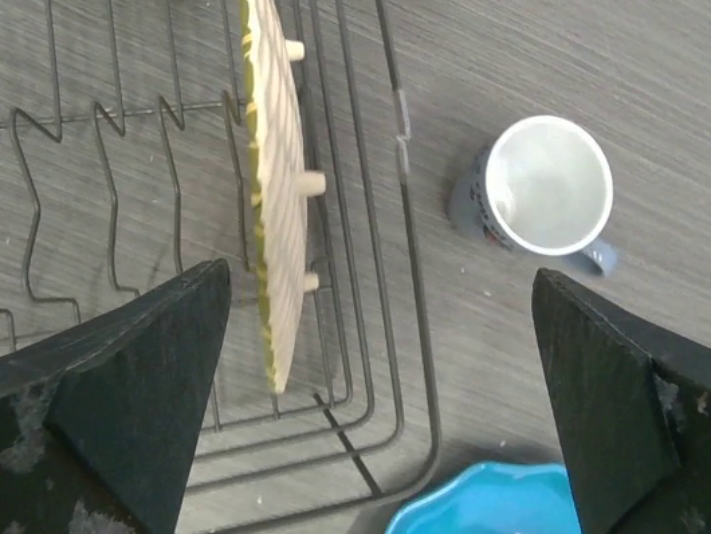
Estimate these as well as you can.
**Question:** If this photo were printed on thin paper, held up to a light and viewed from the back, on which side would the blue white-dotted plate located at x=505, y=499 be: right or left?
**Answer:** left

**Question:** If an object sitting exactly at the photo's centre swapped places with the rack located at x=31, y=148, which way would the rack located at x=31, y=148 move, left or right?
**Answer:** right

